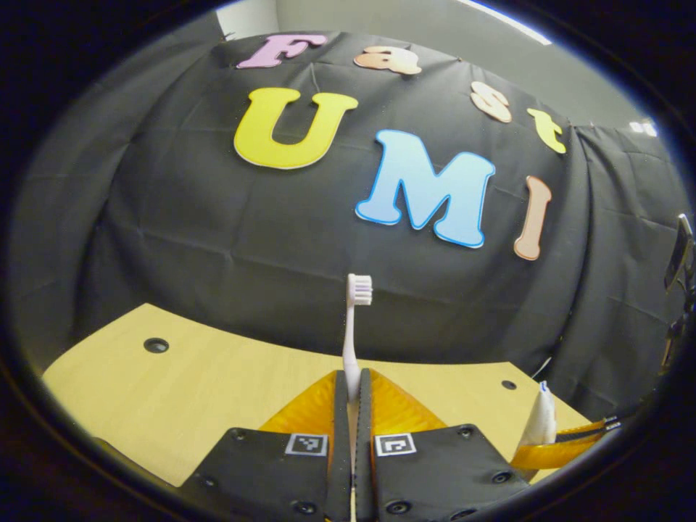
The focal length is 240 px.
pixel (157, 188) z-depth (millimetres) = 489
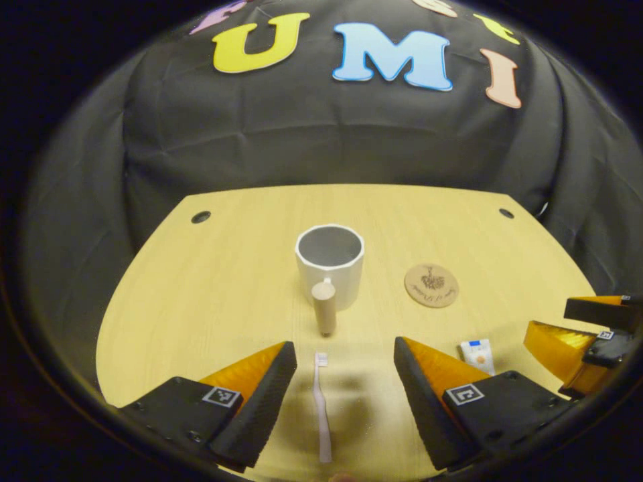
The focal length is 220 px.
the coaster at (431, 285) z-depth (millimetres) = 321
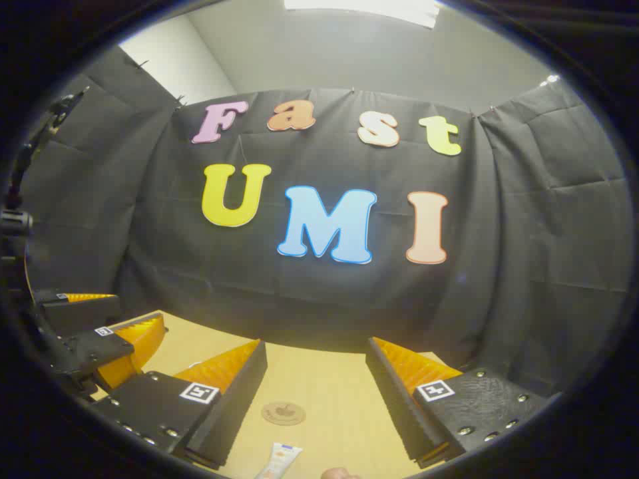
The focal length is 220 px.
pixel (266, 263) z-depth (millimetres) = 769
